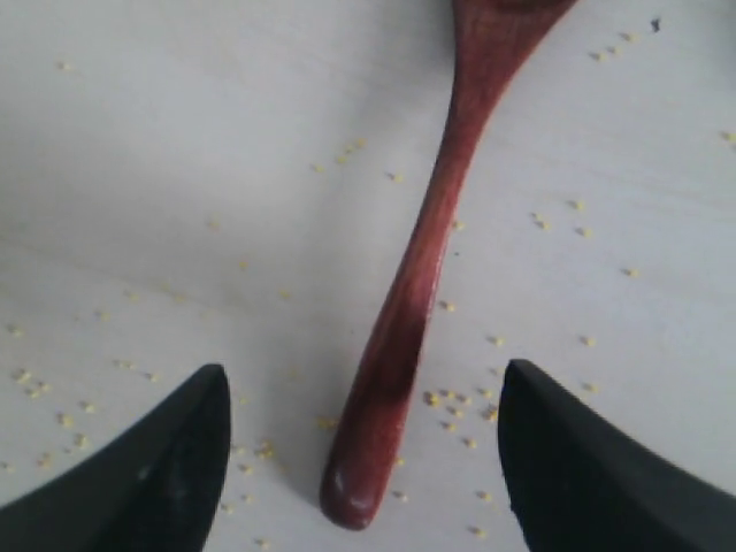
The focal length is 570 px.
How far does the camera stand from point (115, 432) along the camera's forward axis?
0.152m

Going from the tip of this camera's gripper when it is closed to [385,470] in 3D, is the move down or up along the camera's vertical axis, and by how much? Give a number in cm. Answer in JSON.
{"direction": "down", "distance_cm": 2.3}

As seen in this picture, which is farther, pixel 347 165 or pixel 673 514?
pixel 347 165

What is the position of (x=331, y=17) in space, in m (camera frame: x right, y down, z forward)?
(-0.009, -0.061, 0.148)

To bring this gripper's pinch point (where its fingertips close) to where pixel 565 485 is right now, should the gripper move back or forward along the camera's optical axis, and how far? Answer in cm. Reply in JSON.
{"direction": "back", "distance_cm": 3.9}

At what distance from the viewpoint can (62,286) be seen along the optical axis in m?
0.153

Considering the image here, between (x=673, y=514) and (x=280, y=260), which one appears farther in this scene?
(x=280, y=260)

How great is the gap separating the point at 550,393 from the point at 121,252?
0.371 ft

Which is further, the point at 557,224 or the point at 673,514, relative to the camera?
the point at 557,224

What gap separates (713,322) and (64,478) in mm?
142

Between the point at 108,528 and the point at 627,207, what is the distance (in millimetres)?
130

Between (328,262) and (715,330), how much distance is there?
98 mm

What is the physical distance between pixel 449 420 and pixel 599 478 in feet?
0.234

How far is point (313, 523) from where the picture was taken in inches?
5.83

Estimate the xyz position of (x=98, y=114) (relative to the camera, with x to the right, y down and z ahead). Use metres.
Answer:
(-0.071, -0.037, 0.152)

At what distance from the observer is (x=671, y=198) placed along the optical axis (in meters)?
0.142

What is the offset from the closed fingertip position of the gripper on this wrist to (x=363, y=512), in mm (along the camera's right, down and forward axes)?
(0, 34, 24)

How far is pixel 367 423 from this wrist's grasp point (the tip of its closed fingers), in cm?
2.5

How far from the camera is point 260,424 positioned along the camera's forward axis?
14.9cm

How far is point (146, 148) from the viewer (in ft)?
0.497

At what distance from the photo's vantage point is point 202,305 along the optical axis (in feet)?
0.494

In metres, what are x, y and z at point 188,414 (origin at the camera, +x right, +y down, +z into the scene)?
(-0.029, 0.026, 0.092)

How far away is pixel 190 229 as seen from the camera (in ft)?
0.494

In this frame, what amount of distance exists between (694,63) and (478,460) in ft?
0.370

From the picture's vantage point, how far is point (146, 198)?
0.497 ft
